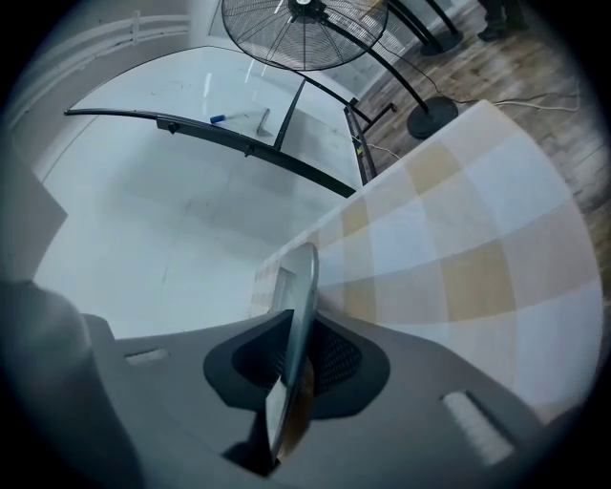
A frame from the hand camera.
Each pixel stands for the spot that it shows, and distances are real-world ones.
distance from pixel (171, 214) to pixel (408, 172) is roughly 25.2 inches
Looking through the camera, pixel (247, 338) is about 2.5 inches away.
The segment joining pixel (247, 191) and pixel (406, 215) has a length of 24.4 inches.
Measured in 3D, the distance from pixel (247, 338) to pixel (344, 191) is 16.5 inches.
